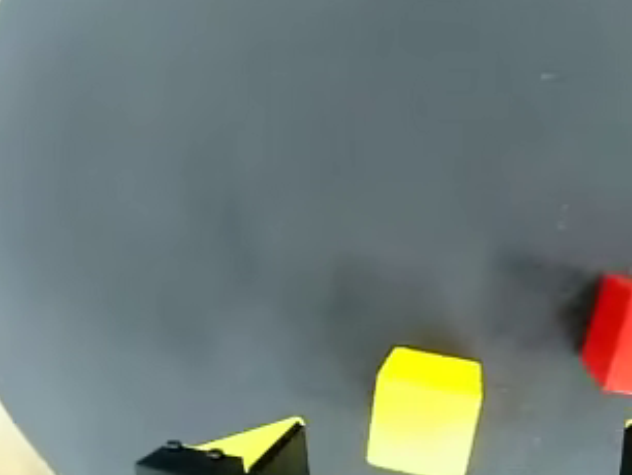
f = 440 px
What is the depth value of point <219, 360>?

17.0cm.

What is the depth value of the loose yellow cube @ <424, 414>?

11.1cm.

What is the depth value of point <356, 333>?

14.8cm.

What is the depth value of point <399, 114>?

13.9cm.

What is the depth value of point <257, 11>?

15.7cm.

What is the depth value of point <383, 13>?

13.9cm.

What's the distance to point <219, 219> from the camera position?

16.5cm.

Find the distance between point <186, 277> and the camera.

17.2cm.

